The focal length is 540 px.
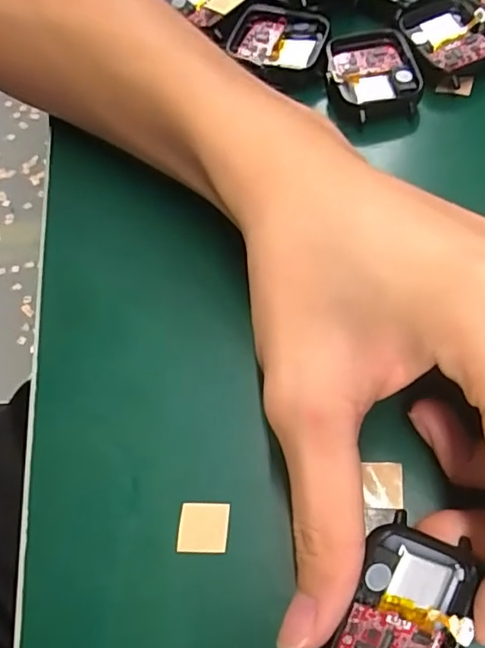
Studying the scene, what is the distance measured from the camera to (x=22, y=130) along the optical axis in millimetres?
1438

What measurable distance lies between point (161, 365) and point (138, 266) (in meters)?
0.045

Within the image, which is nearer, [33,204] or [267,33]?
[267,33]

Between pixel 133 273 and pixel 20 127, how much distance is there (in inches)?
54.03

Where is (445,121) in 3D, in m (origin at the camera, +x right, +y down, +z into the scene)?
(0.093, -0.091, 0.248)

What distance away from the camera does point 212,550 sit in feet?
0.543

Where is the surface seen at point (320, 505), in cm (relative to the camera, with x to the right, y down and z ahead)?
(2.0, 4.7, 13.3)

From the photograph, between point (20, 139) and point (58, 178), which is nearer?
point (58, 178)

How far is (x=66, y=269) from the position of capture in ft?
0.774

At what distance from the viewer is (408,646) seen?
0.134 metres

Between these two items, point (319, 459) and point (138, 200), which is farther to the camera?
point (138, 200)

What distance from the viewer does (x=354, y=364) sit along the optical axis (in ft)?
0.443

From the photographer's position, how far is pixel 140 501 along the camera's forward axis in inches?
7.00

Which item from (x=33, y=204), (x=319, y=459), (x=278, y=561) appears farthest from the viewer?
(x=33, y=204)

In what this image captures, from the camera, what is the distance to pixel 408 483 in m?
0.168

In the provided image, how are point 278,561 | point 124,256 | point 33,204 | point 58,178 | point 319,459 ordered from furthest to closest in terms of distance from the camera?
1. point 33,204
2. point 58,178
3. point 124,256
4. point 278,561
5. point 319,459

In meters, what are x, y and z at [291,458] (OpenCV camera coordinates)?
(0.013, 0.035, 0.136)

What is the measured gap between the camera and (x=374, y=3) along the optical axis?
271 millimetres

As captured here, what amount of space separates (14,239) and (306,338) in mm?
1232

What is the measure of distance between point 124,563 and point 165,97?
5.79 inches

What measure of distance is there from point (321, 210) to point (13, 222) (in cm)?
124.4

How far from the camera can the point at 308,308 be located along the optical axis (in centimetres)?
14.4
